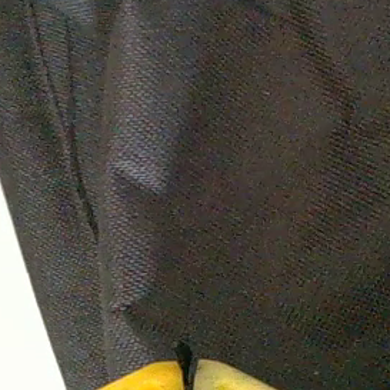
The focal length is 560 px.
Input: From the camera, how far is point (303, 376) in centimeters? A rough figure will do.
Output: 14 cm.
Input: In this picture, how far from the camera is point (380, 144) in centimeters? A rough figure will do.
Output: 14 cm.
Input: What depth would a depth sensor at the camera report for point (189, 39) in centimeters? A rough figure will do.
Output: 15 cm.
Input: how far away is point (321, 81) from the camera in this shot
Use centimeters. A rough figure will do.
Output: 14 cm.
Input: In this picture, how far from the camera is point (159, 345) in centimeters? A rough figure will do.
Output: 15 cm.
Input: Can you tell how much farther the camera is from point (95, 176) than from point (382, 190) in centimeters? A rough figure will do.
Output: 3 cm.
